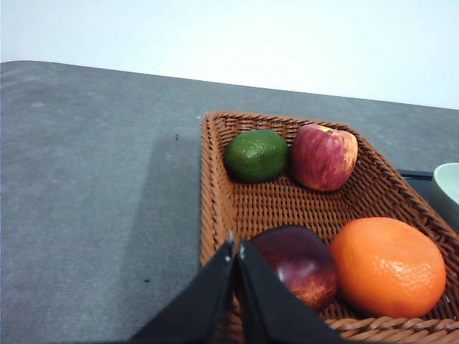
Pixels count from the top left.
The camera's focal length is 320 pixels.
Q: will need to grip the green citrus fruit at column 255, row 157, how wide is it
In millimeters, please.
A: 71 mm.
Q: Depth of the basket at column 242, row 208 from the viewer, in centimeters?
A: 32.8 cm.
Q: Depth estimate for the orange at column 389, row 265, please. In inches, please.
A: 8.3 in.
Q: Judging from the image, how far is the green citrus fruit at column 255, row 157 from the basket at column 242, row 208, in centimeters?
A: 5.4 cm.
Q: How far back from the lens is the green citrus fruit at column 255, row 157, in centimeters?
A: 33.7 cm.
